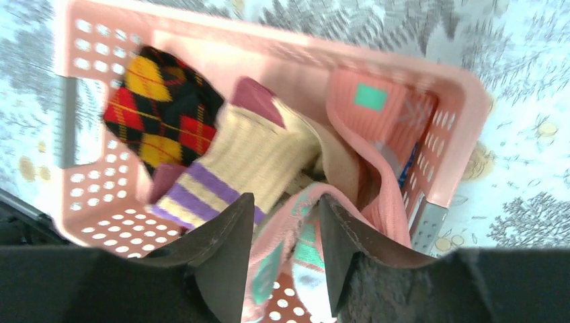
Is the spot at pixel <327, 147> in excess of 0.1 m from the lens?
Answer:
yes
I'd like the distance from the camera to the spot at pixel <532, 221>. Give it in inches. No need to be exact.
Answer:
8
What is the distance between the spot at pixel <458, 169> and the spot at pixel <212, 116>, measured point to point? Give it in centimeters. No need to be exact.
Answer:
20
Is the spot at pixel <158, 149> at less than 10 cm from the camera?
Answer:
no
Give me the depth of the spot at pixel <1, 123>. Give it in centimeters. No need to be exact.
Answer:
42
